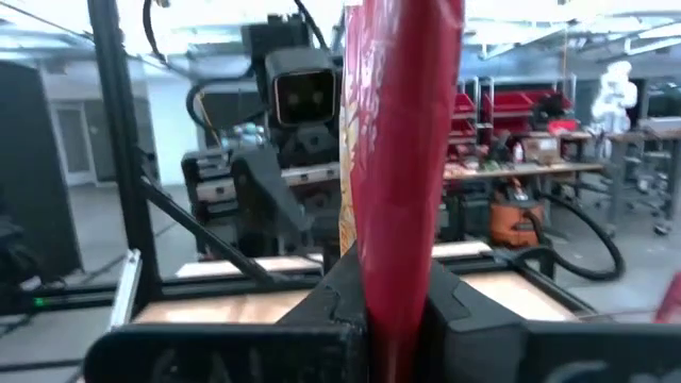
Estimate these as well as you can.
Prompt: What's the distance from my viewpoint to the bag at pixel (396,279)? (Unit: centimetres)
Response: 6.6 centimetres or so.

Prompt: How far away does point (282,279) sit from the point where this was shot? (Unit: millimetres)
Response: That's 660 millimetres.

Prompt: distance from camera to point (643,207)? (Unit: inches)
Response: Estimated at 137.1 inches.

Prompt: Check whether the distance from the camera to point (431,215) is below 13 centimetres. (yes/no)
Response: yes

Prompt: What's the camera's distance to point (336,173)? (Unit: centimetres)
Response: Looks like 25.8 centimetres.

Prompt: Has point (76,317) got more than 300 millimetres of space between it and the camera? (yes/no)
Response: yes

